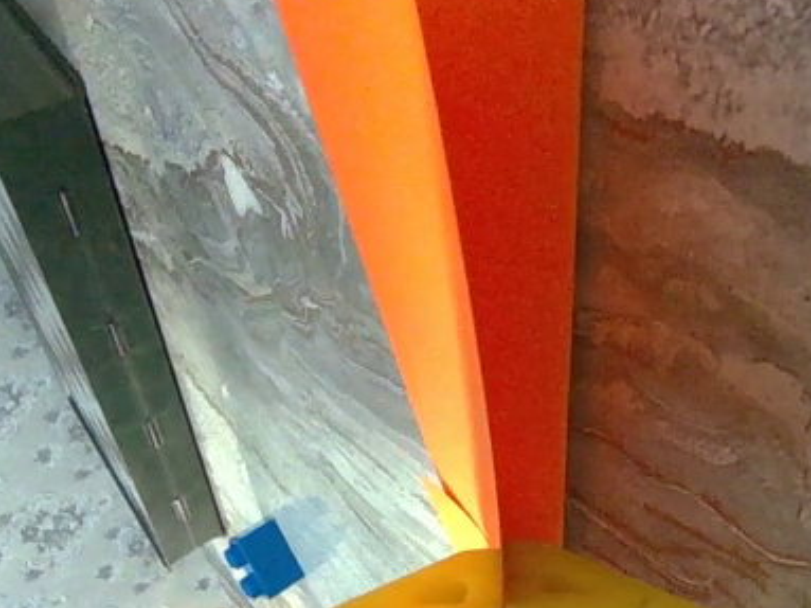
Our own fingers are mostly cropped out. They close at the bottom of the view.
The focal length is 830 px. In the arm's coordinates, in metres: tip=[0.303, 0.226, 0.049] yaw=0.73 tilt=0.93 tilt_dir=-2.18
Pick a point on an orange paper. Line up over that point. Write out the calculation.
Orange paper: at (437, 13)
Where the gripper would land: (706, 445)
Offset right in the image ≈ -0.036 m
Offset up in the image ≈ 0.053 m
Image right, in the arm's axes = (cos(yaw), sin(yaw)) = (cos(0.73), sin(0.73)) = (0.745, 0.667)
Image up, in the arm's axes = (-sin(yaw), cos(yaw)) = (-0.667, 0.745)
Move = offset right * image right + offset up * image up = -0.036 * (0.745, 0.667) + 0.053 * (-0.667, 0.745) = (-0.062, 0.015) m
Target = tip + move = (0.303, 0.226) + (-0.062, 0.015) = (0.241, 0.241) m
Length of the move = sqrt((-0.062)^2 + 0.015^2) = 0.064 m
Lined up before moving (within 0.02 m)? 0.064 >= 0.02, so no
